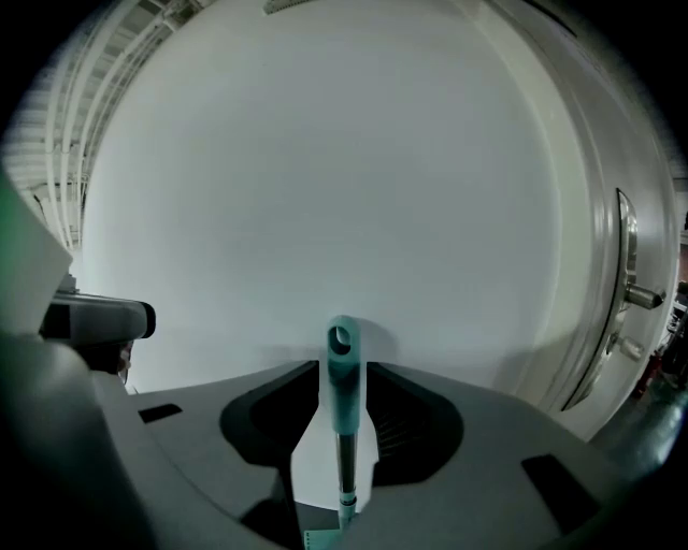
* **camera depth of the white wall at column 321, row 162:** 9.3 cm
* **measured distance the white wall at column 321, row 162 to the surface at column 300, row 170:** 1.6 cm
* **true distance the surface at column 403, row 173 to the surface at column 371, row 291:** 7.8 cm
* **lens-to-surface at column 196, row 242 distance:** 12.4 cm
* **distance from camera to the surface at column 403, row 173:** 8.6 cm
